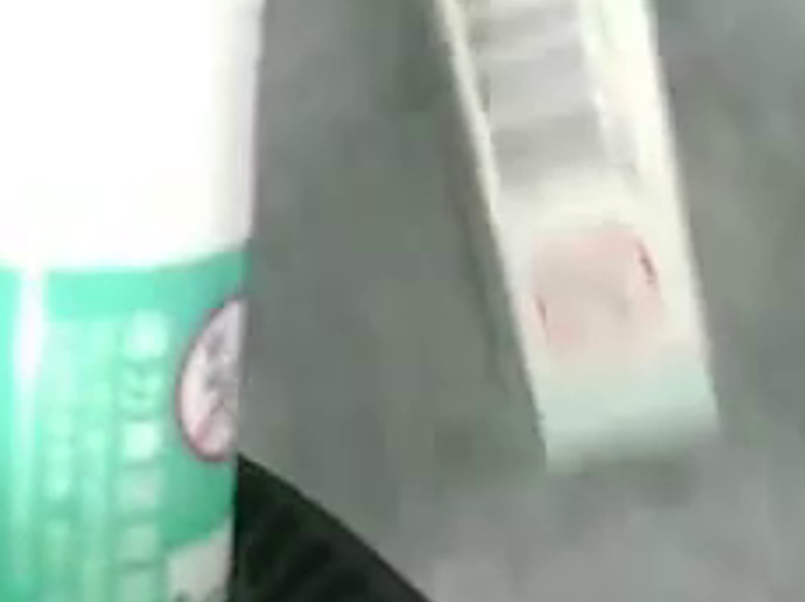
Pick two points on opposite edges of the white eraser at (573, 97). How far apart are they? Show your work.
Physical size ≈ 1.7 cm
Opposite edges: (464, 125), (661, 76)
Apparent size = sqrt((661 - 464)^2 + (125 - 76)^2) = 203 px
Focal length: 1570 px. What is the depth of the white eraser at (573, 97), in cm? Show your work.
Distance = focal length * physical size / apparent size = 1570 * 1.7 / 203 = 13.1 cm
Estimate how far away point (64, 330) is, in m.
0.098
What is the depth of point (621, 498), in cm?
15.7
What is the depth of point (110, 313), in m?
0.098
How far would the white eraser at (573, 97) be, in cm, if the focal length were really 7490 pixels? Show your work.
Distance = focal length * physical size / apparent size = 7490 * 1.7 / 203 = 62.7 cm
